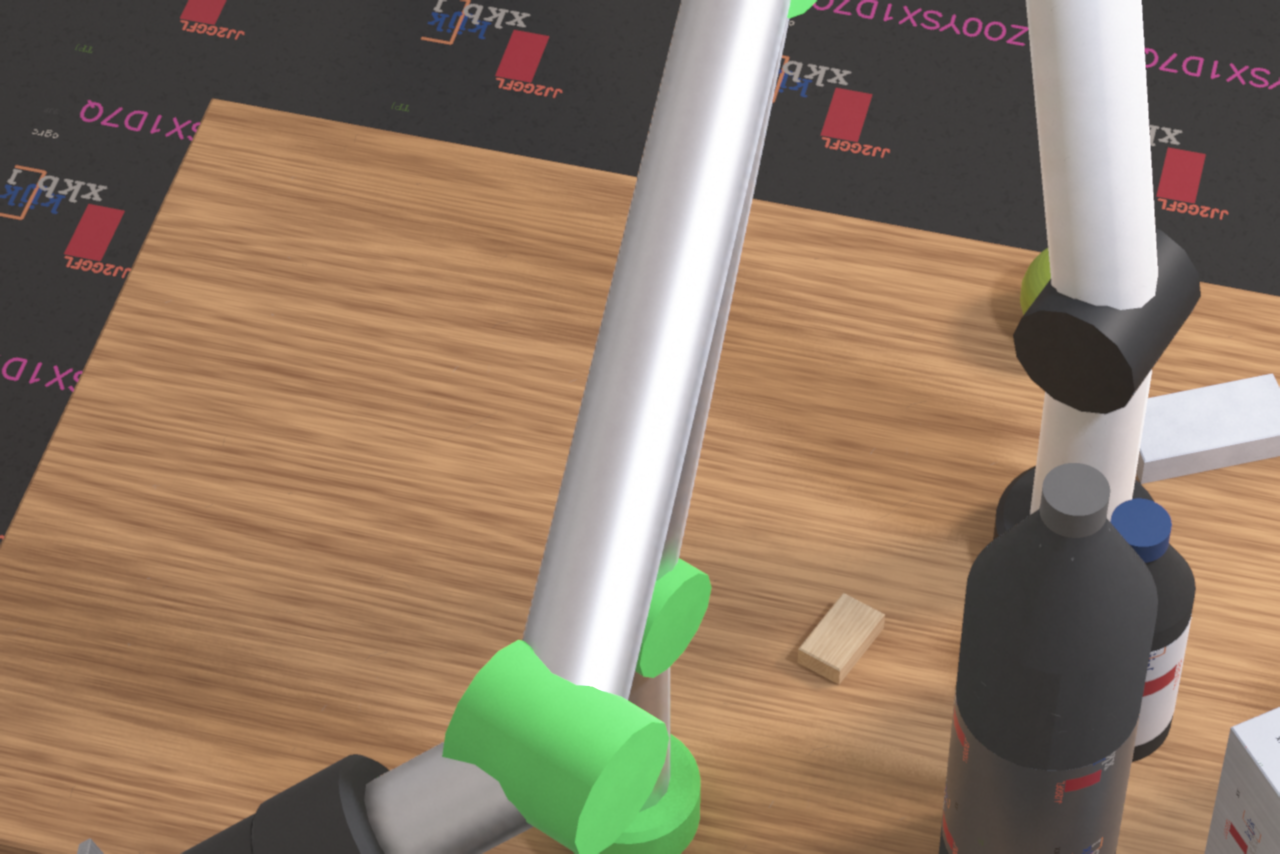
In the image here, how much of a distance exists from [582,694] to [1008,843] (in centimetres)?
49.3

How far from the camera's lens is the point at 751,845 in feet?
6.052

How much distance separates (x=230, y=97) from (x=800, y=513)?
1.459 meters

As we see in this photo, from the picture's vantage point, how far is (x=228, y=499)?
78.39 inches

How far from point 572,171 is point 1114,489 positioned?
43.5 cm

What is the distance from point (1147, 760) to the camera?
1.876 metres

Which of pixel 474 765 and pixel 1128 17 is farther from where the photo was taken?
pixel 1128 17

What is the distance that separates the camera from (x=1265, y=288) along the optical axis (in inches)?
124.42

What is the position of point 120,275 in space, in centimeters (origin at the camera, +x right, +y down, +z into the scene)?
(-45.8, -13.4, 318.0)

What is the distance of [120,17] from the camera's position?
3388 millimetres

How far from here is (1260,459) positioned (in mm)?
2002

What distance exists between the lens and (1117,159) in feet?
5.585

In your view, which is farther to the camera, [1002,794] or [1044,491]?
[1002,794]

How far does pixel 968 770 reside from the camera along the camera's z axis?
1.723 m

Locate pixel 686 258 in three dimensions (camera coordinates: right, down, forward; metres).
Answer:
(0.018, -0.065, 1.388)

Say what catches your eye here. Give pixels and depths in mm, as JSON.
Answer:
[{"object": "box", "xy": [1210, 428], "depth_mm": 1992}, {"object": "block", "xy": [841, 638], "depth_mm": 1910}]

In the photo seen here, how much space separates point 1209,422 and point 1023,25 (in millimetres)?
1428

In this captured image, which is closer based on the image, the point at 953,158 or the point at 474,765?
the point at 474,765
